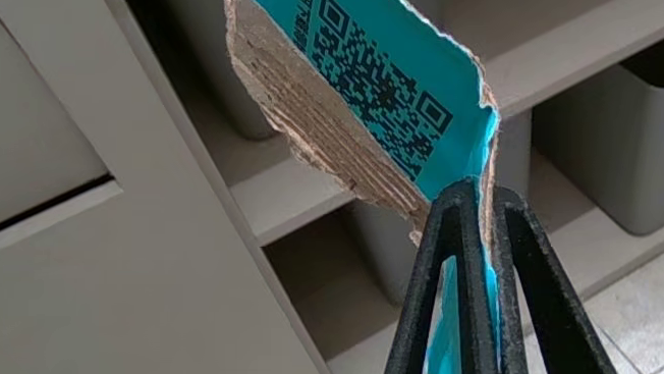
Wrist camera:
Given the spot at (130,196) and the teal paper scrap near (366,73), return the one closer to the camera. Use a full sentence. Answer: Depth-wise, of the spot at (130,196) and the teal paper scrap near (366,73), the nearer is the teal paper scrap near (366,73).
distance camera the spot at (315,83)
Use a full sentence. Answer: The distance from the camera to the spot at (315,83) is 0.147 metres.
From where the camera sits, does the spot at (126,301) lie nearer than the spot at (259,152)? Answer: yes
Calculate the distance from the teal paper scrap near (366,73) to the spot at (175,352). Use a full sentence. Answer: In the real scene, the teal paper scrap near (366,73) and the spot at (175,352) are separated by 0.505 metres, point to point.
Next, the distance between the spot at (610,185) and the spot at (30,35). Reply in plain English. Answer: Straight-line distance, the spot at (610,185) to the spot at (30,35): 0.774 metres.
